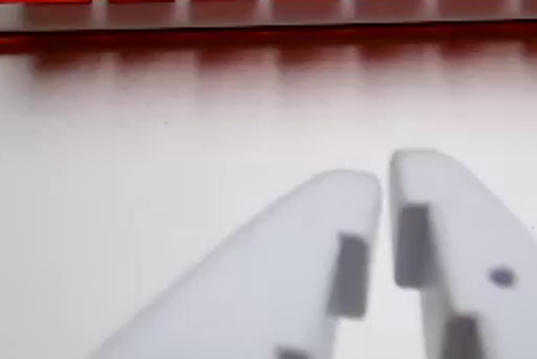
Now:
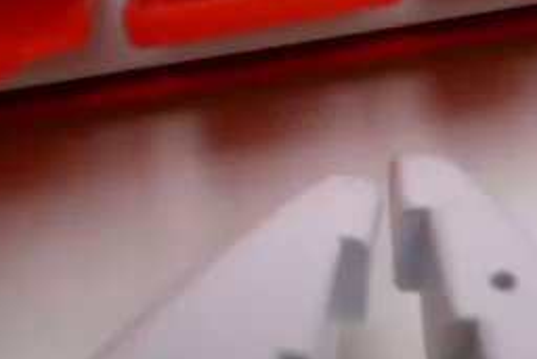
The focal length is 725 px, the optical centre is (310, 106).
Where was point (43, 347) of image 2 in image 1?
[386, 101]
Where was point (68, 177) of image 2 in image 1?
[395, 57]
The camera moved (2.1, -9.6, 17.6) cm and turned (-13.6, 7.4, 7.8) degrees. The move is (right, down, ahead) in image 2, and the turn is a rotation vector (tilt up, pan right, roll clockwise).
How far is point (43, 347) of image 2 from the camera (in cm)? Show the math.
Match in image 1: (386, 101)
Lens distortion: small
Without the rotation = (386, 101) rotated by (13.6, -7.4, -7.8) degrees = (279, -78)
Shift in y = -78 - 347 = -425 px
Pixels from centre = -78 - 106 = -184 px
Depth = (focal length * move down - pixels from centre * move ahead) / shift = (725 * (-9.6) - (-184) * 17.6) / (-425) = (-6960 - (-3238.4)) / (-425) = -3721.6 / (-425) = 8.8 cm
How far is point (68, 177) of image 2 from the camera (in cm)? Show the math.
Match in image 1: (395, 57)
Lens distortion: small
Without the rotation = (395, 57) rotated by (13.6, -7.4, -7.8) degrees = (283, -126)
Shift in y = -126 - 177 = -303 px
Pixels from centre = -126 - 106 = -232 px
Depth = (focal length * move down - pixels from centre * move ahead) / shift = (725 * (-9.6) - (-232) * 17.6) / (-303) = (-6960 - (-4083.2)) / (-303) = -2876.8 / (-303) = 9.5 cm
